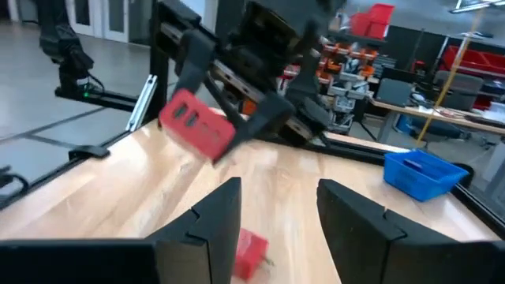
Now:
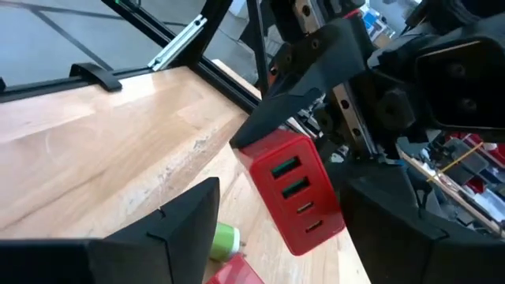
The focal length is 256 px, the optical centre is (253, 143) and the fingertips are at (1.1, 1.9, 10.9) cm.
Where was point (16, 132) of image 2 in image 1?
[45, 207]
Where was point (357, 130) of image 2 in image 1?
[245, 88]
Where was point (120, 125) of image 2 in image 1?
[117, 177]
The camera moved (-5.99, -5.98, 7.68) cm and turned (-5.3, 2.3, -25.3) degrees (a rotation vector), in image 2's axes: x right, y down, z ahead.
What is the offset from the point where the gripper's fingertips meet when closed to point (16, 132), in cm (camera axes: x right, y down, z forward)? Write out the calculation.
Same point in image 1: (45, 207)
Lens distortion: small
Corrected for the turn = (45, 207) rotated by (5.3, -2.3, 25.3) degrees = (25, 85)
Shift in y = 85 - 132 = -47 px
Pixels from centre = 85 - 143 = -58 px
Depth = (focal length · move down - pixels from centre · move ahead) / shift = (256 · (-5.98) - (-58) · 7.68) / (-47) = (-1530.88 - (-445.44)) / (-47) = -1085.44 / (-47) = 23.1 cm
Right of the camera ≈ -21.7 cm
Down from the camera ≈ -1.1 cm
From the fingertips = (right, down, depth) - fingertips = (-21.7, -1.1, 23.1) - (1.1, 1.9, 10.9) = (-22.8, -3.0, 12.2) cm
Between the fingers? no
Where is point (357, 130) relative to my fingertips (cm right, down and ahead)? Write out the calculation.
Same point in image 1: (245, 88)
Lens distortion: small
Corrected for the turn = (245, 88) rotated by (5.3, -2.3, 25.3) degrees = (265, 63)
Shift in x = 265 - 357 = -92 px
Pixels from centre = 265 - 253 = 12 px
Depth = (focal length · move right - pixels from centre · move ahead) / shift = (256 · (-5.99) - 12 · 7.68) / (-92) = (-1533.44 - 92.16) / (-92) = -1625.6 / (-92) = 17.7 cm
Right of the camera = (x - centre x) · depth / focal length = (357 - 253) · 17.7 / 256 = 7.2 cm
Down from the camera = (y - centre y) · depth / focal length = (130 - 143) · 17.7 / 256 = -0.9 cm
From the fingertips = (right, down, depth) - fingertips = (7.2, -0.9, 17.7) - (1.1, 1.9, 10.9) = (6.1, -2.8, 6.8) cm
Between the fingers? no
